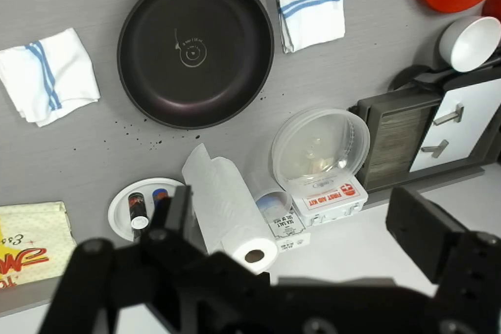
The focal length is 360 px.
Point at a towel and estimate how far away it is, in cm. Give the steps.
Position in the image: (43, 68)
Edges: (8, 93), (88, 56)
Size in pixels = sqrt((88 - 8)^2 + (93 - 56)^2) = 88 px
True size: about 16.1 cm
Depth = focal length * true size / size in pixels = 360 * 16.1 / 88 = 65.9 cm
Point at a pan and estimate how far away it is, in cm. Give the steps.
Position in the image: (195, 53)
Edges: (117, 55), (273, 55)
Size in pixels = 273 - 117 = 156 px
True size: about 29.3 cm
Depth = focal length * true size / size in pixels = 360 * 29.3 / 156 = 67.6 cm
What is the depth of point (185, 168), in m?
0.850
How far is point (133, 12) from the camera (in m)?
0.615
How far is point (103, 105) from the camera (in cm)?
74.8
